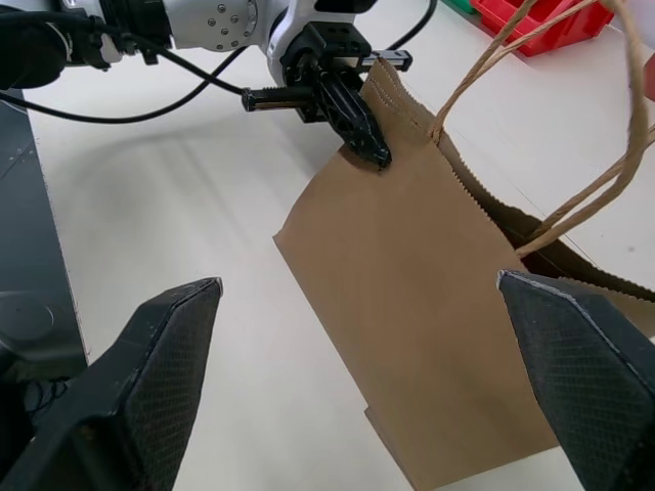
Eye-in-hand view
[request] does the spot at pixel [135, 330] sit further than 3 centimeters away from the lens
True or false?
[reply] True.
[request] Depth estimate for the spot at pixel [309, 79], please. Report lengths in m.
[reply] 0.272 meters.
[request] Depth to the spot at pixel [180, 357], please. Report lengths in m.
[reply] 0.075 meters.
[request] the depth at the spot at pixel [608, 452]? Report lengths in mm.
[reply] 64 millimeters.
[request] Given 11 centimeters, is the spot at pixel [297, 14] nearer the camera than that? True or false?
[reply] False.
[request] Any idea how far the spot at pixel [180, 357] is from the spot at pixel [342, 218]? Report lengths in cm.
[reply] 20.3 centimeters.
